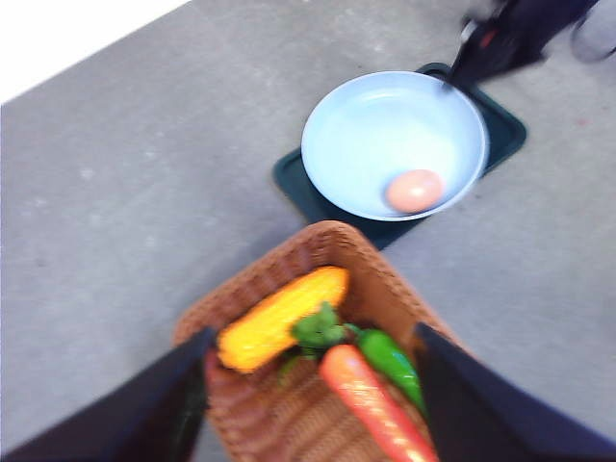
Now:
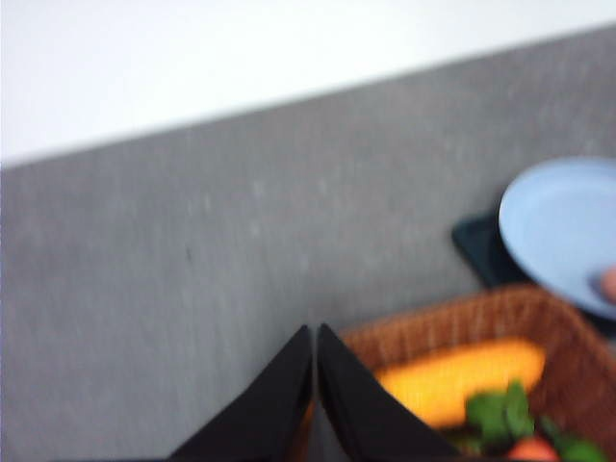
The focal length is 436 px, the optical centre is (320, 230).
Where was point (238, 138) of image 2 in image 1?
[47, 118]
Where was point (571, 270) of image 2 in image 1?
[369, 184]
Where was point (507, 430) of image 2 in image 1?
[323, 340]
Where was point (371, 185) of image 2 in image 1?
[194, 141]
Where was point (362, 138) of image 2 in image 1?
[175, 87]
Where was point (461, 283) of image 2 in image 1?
[287, 220]
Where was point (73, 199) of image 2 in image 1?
out of view
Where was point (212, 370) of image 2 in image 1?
[93, 363]
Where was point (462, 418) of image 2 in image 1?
[290, 342]
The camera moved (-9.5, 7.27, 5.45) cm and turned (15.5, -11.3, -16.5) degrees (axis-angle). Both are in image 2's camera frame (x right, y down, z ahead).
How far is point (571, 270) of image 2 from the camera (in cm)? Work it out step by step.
In image 1: (369, 184)
Lens distortion: small
With the camera's turn undone = (369, 184) rotated by (-15.5, 11.3, 16.5) degrees = (454, 332)
Disparity in x = 454 - 571 = -117 px
Pixels from centre = 454 - 320 = 134 px
Depth = (focal length · move right - pixels from centre · move ahead) / disparity = (436 · (-9.5) - 134 · 5.45) / (-117) = (-4142 - 730.3) / (-117) = -4872.3 / (-117) = 41.6 cm
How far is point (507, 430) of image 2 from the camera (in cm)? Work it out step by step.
In image 1: (323, 340)
Lens distortion: small
With the camera's turn undone = (323, 340) rotated by (-15.5, 11.3, 16.5) degrees = (360, 489)
Disparity in x = 360 - 507 = -147 px
Pixels from centre = 360 - 320 = 40 px
Depth = (focal length · move right - pixels from centre · move ahead) / disparity = (436 · (-9.5) - 40 · 5.45) / (-147) = (-4142 - 218) / (-147) = -4360 / (-147) = 29.7 cm
